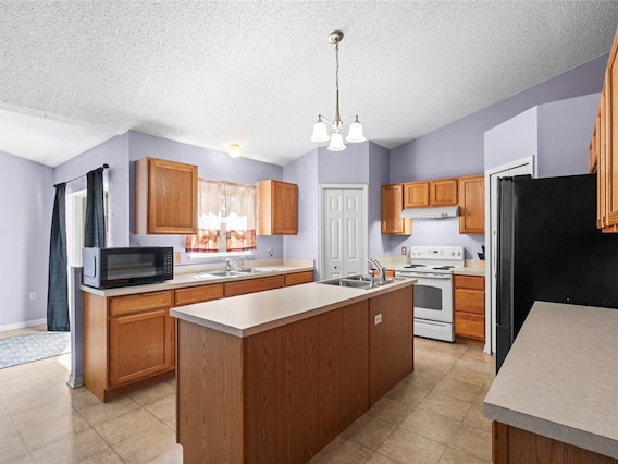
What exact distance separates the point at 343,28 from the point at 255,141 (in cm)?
209

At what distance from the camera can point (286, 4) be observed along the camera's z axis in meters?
2.27

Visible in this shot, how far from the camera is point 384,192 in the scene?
5.05 meters

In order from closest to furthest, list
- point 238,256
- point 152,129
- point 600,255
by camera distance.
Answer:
1. point 600,255
2. point 152,129
3. point 238,256

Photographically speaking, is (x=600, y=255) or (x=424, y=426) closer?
(x=600, y=255)

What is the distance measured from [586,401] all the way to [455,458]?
1493 millimetres

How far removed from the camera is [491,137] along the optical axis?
3757 mm

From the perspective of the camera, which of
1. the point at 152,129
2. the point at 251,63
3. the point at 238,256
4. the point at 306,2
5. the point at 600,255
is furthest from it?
the point at 238,256

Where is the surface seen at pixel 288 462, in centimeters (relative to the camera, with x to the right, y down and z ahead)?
(-11, 127, 185)

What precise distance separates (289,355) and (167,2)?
7.34 ft

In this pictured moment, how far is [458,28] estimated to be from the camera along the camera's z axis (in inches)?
108

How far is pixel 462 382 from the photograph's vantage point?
2.97 m

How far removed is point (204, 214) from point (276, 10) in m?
2.69

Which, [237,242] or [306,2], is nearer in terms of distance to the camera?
[306,2]

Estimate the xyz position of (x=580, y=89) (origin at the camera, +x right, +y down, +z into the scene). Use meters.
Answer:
(2.89, -1.51, 3.44)

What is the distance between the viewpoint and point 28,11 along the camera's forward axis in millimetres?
2046

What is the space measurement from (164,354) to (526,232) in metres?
3.13

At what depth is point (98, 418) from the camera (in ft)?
8.33

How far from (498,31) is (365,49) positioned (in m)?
1.14

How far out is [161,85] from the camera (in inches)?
115

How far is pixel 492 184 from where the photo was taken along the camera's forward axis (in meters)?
3.78

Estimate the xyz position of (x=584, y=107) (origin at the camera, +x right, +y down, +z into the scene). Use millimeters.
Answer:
(2405, -1085, 2816)
